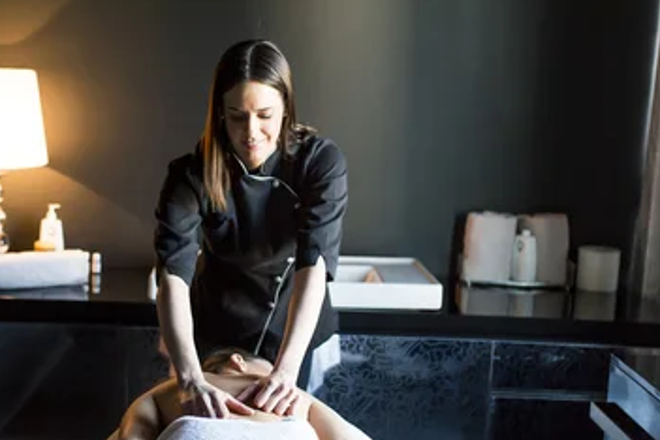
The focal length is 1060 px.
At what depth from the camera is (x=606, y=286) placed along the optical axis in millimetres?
3134

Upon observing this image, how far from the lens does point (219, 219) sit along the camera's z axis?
219 cm

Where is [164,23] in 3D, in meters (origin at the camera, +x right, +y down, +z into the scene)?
(-0.49, -0.58, 3.11)

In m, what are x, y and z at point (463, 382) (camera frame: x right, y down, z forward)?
(0.34, 0.41, 2.72)

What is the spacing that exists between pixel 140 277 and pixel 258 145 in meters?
1.10

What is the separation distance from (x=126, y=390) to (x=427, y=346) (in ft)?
2.56

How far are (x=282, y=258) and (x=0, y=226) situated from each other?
1159mm

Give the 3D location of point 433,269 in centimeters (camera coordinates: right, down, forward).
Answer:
(31, 15, 325)

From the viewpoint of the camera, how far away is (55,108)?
3.12 m

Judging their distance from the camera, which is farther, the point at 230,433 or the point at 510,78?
the point at 510,78

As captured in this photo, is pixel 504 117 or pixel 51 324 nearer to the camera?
pixel 51 324

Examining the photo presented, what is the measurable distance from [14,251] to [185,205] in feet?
4.09

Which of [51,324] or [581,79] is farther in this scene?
[581,79]

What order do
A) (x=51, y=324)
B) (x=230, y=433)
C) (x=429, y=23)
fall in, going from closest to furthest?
(x=230, y=433), (x=51, y=324), (x=429, y=23)

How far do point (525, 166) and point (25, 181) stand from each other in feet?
4.94

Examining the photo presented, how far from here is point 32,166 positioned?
290cm

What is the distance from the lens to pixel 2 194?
314cm

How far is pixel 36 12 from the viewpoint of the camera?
307 centimetres

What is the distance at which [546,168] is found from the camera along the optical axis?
323 centimetres

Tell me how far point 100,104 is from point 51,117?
154 millimetres

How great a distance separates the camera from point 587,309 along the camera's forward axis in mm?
2884

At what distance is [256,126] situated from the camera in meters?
2.02

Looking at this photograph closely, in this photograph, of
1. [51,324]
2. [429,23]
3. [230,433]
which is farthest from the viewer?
[429,23]
